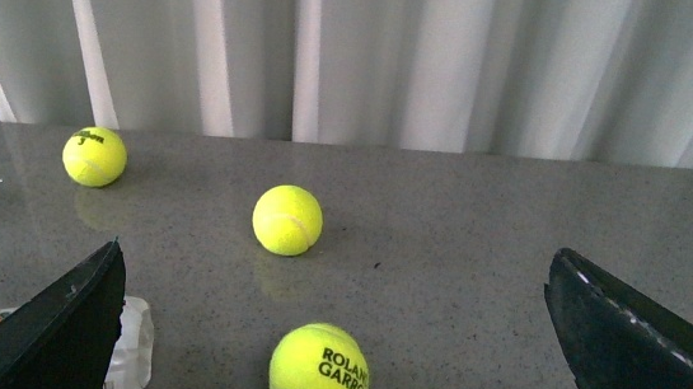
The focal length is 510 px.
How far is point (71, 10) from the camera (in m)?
0.657
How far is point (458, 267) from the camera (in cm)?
48.8
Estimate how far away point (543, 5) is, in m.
0.616
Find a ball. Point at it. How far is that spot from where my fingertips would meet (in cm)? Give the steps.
Where the fingertips would meet: at (326, 259), depth ≈ 10.0 cm
Ball: at (318, 368), depth ≈ 31.3 cm
Forward = object depth - fingertip depth = 31.3 - 10.0 = 21.3 cm
Right of the fingertips ≈ 1.2 cm
Down from the fingertips ≈ 11.5 cm
Straight-line distance = sqrt(forward^2 + right^2 + down^2) = sqrt(21.3^2 + 1.2^2 + 11.5^2) = 24.2 cm
